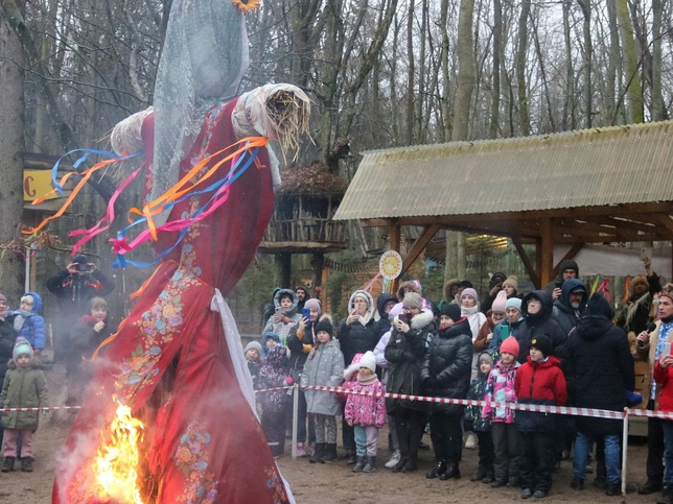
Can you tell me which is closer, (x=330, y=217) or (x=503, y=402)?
(x=503, y=402)

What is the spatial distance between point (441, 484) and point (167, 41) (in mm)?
5370

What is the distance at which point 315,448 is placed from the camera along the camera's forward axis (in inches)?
403

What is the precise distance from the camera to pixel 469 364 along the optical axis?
30.7 ft

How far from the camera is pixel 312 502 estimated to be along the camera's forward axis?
795 cm

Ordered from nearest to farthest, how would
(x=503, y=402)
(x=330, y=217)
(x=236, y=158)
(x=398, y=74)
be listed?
(x=236, y=158) → (x=503, y=402) → (x=330, y=217) → (x=398, y=74)

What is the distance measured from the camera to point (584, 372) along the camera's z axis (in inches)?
338

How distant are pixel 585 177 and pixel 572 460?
3.65 m

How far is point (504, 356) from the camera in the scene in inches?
348

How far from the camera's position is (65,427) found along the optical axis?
1195 cm

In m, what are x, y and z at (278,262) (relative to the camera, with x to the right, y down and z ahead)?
(-1.12, 0.21, 19.48)

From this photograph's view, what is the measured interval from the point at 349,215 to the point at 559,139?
9.73ft

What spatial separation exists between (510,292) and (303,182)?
22.5ft

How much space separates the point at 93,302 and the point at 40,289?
15663 millimetres

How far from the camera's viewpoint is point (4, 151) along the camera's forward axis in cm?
1259

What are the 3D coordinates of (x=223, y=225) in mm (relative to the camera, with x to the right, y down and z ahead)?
(-554, -128, 4936)

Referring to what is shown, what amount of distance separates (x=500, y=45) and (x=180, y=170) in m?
23.1

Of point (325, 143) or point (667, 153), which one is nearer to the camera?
point (667, 153)

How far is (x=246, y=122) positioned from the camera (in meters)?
4.85

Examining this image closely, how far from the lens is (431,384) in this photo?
9.44m

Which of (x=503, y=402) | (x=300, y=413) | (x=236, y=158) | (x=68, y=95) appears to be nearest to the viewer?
(x=236, y=158)

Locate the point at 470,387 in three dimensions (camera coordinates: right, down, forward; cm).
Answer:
(129, 130, 944)

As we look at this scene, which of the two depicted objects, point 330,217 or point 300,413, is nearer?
point 300,413
